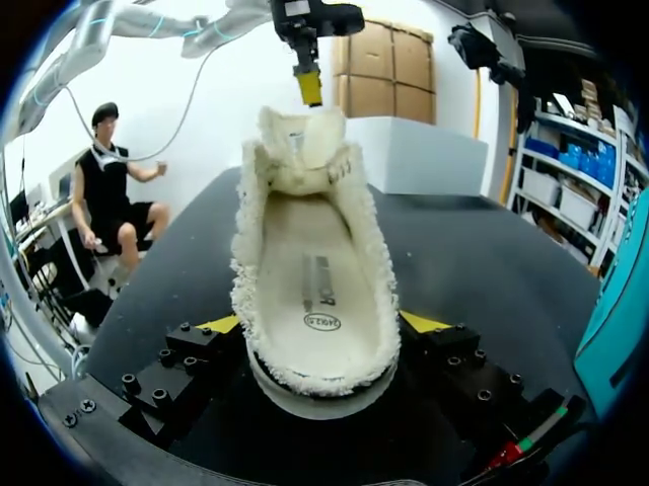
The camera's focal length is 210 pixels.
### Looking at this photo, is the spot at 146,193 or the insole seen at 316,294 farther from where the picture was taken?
The spot at 146,193 sits farther back.

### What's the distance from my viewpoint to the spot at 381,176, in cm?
The depth is 37.9 centimetres.

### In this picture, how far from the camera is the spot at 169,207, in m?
About 1.413 metres from the camera.

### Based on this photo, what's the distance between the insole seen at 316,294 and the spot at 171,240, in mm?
approx 216 millimetres

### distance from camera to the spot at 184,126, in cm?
114.3 centimetres, roughly.

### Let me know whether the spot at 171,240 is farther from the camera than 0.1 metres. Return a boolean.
True

